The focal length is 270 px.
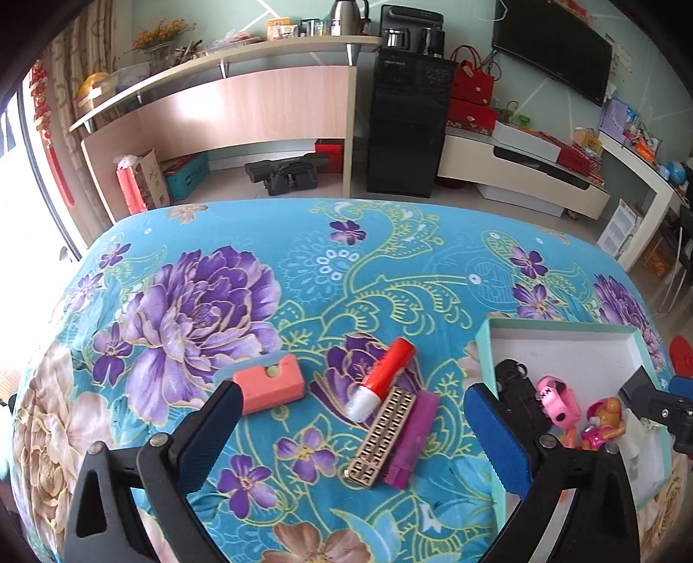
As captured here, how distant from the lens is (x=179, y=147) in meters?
1.06

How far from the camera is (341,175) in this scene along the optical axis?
1.29 m

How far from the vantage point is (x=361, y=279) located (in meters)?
0.27

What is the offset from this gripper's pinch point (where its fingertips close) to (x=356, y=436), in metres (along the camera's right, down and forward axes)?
(0.004, 0.062, 0.051)

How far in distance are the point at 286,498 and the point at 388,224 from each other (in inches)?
12.09

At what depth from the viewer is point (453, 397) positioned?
200 millimetres

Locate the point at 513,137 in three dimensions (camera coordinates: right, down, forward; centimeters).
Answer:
(82.3, -85.3, 96.7)

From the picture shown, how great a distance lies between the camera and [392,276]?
0.896 feet

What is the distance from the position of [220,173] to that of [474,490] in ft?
5.84

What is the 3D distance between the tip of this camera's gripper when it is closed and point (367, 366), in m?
0.09

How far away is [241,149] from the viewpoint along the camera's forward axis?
129.9 cm

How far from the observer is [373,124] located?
0.95m

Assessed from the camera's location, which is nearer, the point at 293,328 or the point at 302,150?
the point at 293,328

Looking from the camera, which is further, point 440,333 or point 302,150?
point 302,150

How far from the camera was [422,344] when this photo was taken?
0.23 meters

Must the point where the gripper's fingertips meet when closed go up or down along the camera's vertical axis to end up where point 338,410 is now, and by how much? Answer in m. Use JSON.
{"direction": "down", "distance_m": 0.045}

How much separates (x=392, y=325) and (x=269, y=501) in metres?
0.18

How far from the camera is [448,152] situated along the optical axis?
103.6cm

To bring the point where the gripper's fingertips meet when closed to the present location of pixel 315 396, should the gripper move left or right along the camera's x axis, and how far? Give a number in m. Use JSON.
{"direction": "left", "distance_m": 0.028}

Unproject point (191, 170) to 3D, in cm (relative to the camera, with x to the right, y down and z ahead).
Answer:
(-91.4, -77.1, 117.2)

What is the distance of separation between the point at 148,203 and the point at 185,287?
1.16m

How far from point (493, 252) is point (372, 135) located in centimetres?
96.4

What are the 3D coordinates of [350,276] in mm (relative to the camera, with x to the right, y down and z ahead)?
(-1, -29, 270)

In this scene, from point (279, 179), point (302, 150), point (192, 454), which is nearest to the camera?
point (192, 454)

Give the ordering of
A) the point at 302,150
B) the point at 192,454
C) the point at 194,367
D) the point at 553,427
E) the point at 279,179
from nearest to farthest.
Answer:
the point at 192,454
the point at 553,427
the point at 194,367
the point at 279,179
the point at 302,150

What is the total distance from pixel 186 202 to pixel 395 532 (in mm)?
1557

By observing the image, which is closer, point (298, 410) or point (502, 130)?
point (298, 410)
